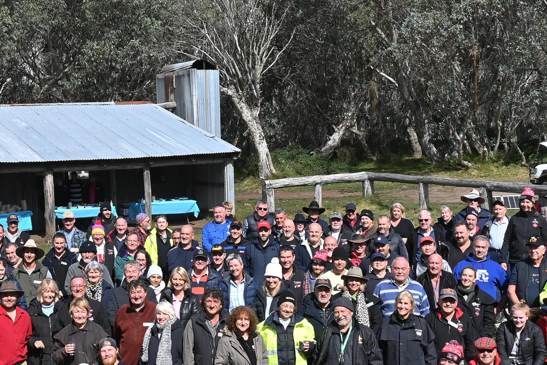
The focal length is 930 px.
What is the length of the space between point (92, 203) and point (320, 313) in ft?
50.7

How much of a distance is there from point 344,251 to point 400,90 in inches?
1012

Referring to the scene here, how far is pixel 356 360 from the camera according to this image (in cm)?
808

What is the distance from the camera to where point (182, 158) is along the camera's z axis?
2185cm

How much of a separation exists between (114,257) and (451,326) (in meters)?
4.34

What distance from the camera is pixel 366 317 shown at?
8.80m

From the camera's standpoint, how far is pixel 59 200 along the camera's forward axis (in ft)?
75.3

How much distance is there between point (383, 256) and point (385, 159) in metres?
28.8

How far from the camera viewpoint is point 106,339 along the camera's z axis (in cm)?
802

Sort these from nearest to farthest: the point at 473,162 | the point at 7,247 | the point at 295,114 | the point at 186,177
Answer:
the point at 7,247
the point at 186,177
the point at 473,162
the point at 295,114

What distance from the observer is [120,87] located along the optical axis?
38.7m

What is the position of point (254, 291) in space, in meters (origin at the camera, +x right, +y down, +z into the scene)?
(-0.20, 1.10, 9.50)

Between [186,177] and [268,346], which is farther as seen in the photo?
[186,177]

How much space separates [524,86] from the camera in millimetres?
32721

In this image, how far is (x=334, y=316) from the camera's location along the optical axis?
321 inches

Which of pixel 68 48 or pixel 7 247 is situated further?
pixel 68 48

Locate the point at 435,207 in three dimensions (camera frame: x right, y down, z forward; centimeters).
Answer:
(357, 56, 2119)

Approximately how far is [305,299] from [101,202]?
608 inches

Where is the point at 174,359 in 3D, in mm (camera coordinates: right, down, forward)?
(-857, 1526, 7979)

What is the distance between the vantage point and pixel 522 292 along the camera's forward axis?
10.1 metres

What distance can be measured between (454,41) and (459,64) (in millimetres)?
1164

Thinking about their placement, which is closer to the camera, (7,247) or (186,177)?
(7,247)

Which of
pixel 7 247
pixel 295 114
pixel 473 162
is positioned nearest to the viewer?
pixel 7 247
